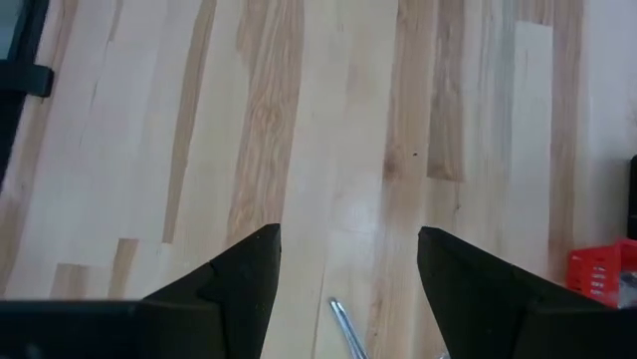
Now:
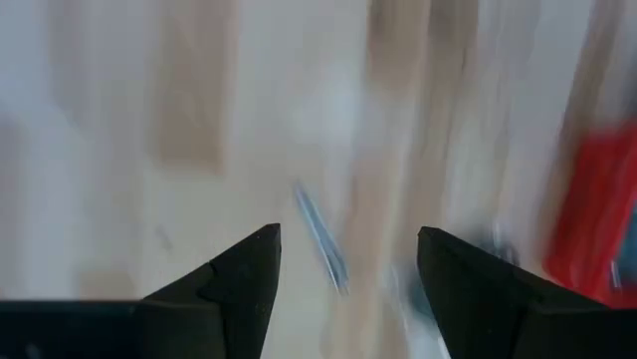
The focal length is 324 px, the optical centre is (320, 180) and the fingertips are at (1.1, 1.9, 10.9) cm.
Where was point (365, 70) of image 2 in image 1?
[382, 205]
